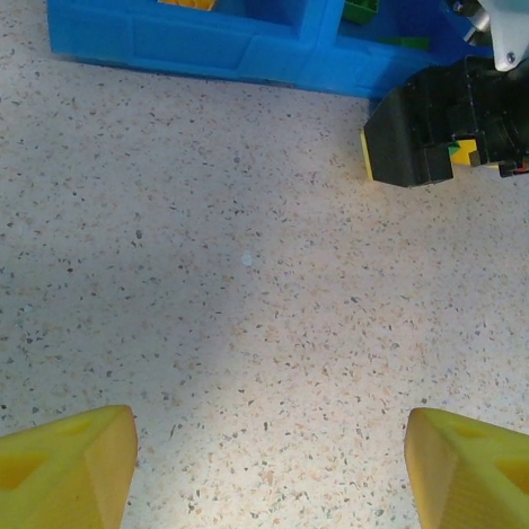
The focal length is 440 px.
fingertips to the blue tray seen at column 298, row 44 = 24.6 centimeters
